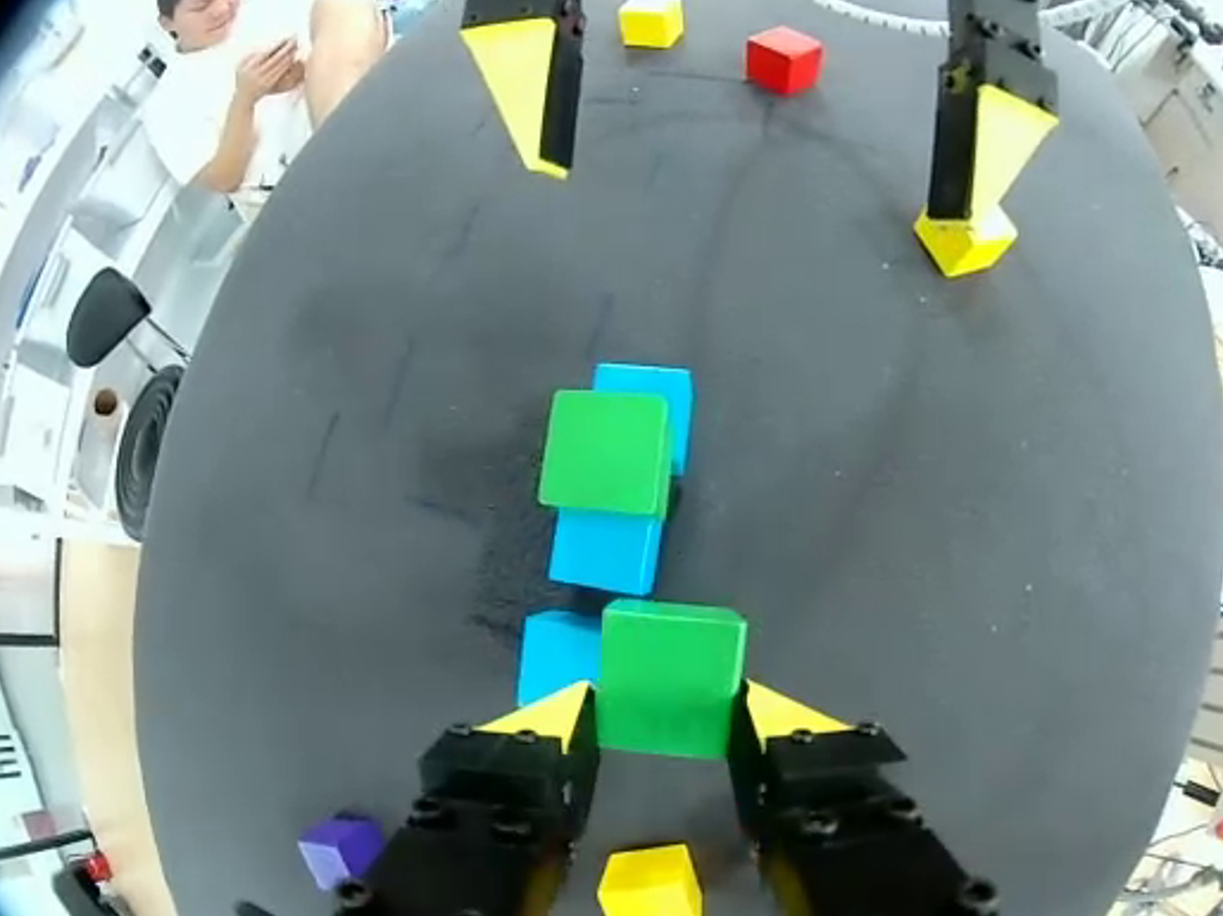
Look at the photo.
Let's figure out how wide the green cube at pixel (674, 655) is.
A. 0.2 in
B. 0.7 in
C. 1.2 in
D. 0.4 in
C

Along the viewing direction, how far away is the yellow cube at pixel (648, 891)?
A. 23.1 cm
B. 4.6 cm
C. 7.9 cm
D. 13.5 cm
D

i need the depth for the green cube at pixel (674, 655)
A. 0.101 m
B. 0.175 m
A

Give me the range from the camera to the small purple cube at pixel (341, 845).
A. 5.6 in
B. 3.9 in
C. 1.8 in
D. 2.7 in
A

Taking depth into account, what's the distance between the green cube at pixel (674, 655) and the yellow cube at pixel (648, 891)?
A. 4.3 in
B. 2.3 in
A

